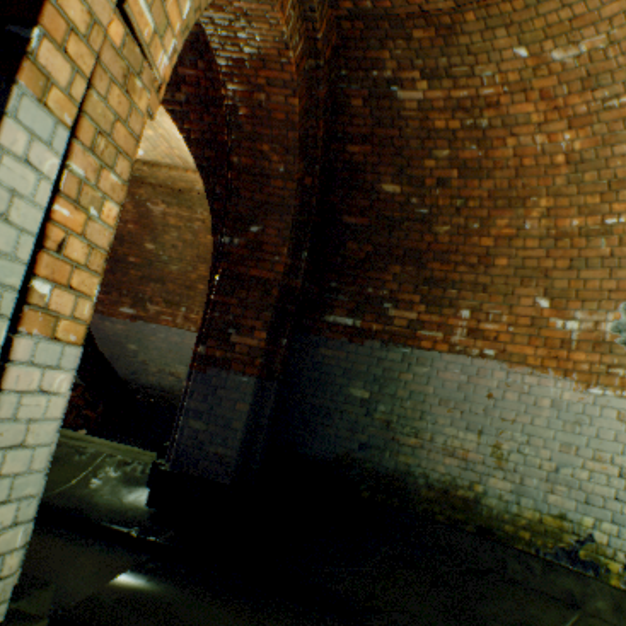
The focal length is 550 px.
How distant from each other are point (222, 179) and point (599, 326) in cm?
417

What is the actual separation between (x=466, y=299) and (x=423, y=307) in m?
0.45

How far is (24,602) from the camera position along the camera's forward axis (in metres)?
2.08

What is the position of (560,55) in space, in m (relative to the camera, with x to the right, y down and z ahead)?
(1.94, -2.01, 4.39)

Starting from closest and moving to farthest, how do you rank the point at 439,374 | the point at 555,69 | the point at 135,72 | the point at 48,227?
1. the point at 48,227
2. the point at 135,72
3. the point at 555,69
4. the point at 439,374

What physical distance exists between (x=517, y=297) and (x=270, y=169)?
272cm

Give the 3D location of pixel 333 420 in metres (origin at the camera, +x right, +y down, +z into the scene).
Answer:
(0.22, 1.18, 5.89)

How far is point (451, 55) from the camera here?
480 centimetres

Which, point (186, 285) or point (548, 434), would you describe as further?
point (186, 285)

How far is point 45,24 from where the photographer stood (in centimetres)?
160

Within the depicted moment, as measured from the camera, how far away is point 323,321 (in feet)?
20.1

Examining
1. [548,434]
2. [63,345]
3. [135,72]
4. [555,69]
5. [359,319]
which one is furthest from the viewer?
[359,319]

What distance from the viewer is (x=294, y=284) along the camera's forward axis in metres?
5.86

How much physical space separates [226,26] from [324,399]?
3.66 m

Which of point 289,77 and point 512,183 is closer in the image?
point 289,77

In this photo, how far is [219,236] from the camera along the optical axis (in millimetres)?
6015

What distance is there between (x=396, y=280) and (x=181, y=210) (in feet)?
20.6

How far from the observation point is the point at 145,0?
1.99 metres

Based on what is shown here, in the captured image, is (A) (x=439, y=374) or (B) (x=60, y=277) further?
(A) (x=439, y=374)

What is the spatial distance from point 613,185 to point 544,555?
3.22 metres

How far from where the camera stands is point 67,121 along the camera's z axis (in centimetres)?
178

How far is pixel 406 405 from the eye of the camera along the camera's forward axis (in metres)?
5.68

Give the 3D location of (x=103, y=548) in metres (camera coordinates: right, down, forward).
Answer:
(-1.74, 1.96, 4.42)
